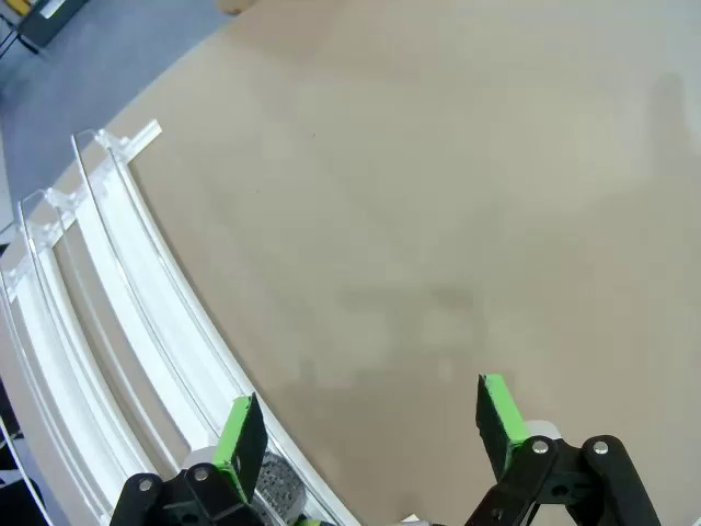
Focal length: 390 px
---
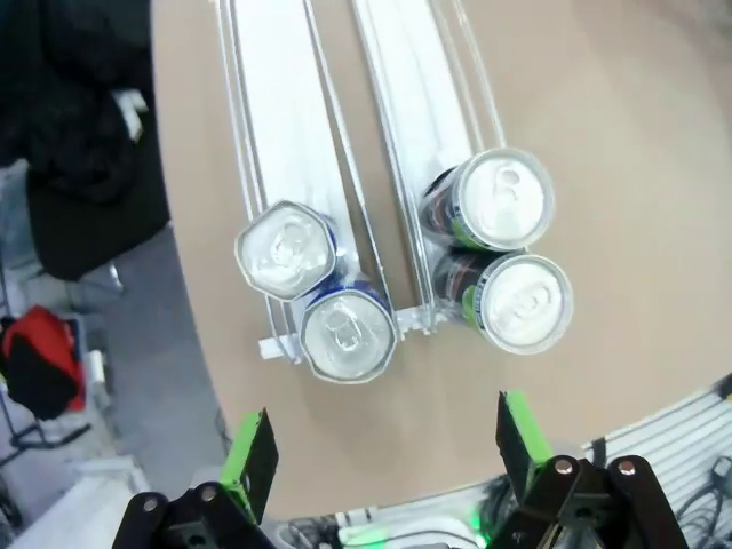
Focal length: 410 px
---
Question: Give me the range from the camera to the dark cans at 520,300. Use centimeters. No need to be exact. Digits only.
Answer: 21

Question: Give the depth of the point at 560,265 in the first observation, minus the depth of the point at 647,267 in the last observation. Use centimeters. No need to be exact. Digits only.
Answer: -13

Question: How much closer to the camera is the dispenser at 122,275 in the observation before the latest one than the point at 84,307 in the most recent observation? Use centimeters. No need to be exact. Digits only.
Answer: 99

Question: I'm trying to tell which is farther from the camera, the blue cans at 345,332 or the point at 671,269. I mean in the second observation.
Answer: point at 671,269

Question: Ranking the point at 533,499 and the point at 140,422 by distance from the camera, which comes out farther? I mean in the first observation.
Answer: point at 140,422

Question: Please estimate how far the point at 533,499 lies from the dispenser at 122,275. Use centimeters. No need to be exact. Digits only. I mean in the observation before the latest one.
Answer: 31

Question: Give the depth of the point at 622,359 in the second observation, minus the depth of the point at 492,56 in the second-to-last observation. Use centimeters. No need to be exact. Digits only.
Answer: 11

